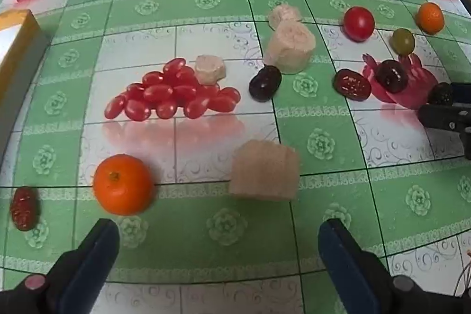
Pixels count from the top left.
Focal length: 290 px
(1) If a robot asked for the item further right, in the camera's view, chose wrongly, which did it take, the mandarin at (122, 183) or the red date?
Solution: The red date.
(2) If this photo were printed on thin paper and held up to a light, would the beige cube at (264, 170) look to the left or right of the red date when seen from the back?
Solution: Left.
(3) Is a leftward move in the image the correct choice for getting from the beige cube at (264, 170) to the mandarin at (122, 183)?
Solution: Yes.
